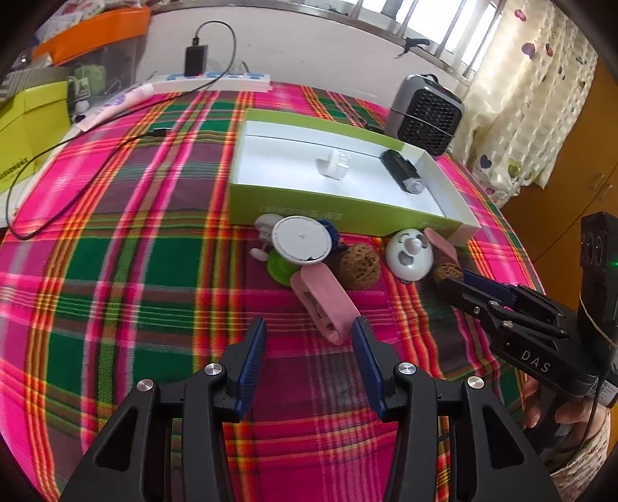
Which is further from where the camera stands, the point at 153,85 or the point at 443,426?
the point at 153,85

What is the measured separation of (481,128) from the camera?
0.542m

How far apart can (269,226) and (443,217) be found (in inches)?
5.84

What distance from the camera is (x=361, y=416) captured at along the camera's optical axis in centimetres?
11.1

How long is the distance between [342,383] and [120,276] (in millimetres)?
153

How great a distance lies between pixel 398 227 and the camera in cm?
18.6

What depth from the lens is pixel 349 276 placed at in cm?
14.3

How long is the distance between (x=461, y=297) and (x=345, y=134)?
8.65 inches

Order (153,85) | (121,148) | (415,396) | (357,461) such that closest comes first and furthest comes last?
(415,396) < (357,461) < (121,148) < (153,85)

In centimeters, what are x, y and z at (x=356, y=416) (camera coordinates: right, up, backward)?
(2.7, -8.6, -11.1)

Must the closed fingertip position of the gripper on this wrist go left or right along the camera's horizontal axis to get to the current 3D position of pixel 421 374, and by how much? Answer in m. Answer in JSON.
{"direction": "right", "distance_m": 0.041}

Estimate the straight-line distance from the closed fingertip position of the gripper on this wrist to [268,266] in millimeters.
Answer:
45

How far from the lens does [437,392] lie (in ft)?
0.216

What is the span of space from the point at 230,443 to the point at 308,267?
0.340ft

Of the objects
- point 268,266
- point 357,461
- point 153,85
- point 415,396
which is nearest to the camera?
point 415,396

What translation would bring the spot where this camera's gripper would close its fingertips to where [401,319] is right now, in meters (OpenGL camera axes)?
(0.065, -0.006, -0.024)

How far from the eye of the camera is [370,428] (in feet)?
0.353

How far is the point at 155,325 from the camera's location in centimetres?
11.1

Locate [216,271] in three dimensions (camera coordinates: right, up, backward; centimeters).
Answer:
(-5.8, -0.6, -14.1)

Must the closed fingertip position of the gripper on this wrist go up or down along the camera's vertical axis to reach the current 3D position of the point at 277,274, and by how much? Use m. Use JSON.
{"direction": "up", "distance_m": 0.027}

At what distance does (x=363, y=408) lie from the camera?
115 millimetres

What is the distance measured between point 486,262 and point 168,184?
13.63 inches

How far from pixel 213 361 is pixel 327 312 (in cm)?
6.6

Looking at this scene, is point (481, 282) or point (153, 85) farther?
point (153, 85)

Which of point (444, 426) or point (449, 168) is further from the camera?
point (449, 168)

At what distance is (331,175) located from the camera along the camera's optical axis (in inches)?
8.68

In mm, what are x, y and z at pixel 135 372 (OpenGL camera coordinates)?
(-94, -60, -93)
